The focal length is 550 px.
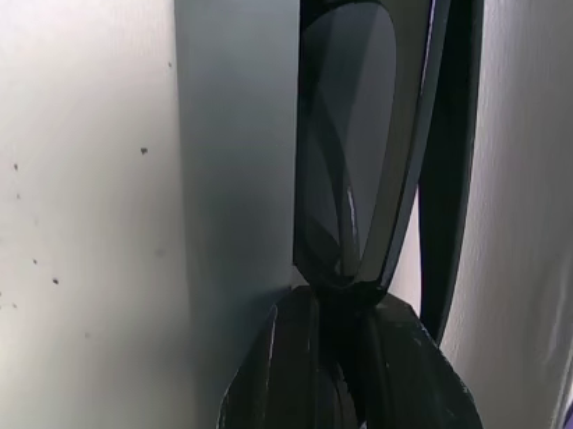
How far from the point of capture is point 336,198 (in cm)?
12.5

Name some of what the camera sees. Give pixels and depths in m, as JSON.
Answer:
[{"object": "folded black sunglasses", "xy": [378, 135], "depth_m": 0.108}]

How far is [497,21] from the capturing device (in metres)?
0.15

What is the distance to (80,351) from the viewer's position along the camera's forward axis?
0.14 m

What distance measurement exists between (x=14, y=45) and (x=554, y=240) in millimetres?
131

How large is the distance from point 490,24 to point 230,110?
0.264ft

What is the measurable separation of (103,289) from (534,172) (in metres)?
0.11

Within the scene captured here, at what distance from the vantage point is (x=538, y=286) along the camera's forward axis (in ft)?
0.46

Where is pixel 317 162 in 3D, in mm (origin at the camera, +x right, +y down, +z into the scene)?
(7, -12, 127)

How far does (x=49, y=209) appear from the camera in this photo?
131 mm

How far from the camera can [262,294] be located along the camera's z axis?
127 mm

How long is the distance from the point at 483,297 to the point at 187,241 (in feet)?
0.28

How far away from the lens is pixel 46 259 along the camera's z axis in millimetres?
134

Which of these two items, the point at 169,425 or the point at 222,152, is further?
the point at 169,425

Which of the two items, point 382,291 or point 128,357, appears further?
point 128,357

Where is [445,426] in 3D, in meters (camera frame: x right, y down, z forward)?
(0.023, 0.031, 0.078)

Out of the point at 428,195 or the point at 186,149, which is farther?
the point at 186,149

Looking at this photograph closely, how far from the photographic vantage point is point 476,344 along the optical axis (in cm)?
16.1
